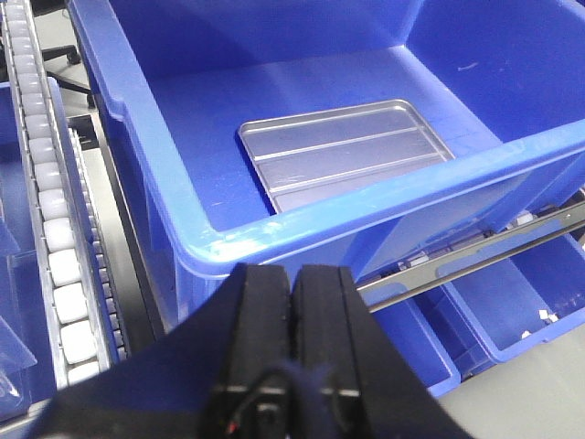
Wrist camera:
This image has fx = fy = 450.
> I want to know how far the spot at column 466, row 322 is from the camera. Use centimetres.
86.2
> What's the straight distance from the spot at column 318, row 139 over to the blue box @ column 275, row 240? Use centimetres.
32.8
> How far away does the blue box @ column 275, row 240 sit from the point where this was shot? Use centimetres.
21.5
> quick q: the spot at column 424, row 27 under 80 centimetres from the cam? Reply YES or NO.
YES.
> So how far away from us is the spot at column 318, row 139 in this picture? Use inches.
20.8
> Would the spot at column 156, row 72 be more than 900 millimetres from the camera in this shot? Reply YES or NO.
NO.
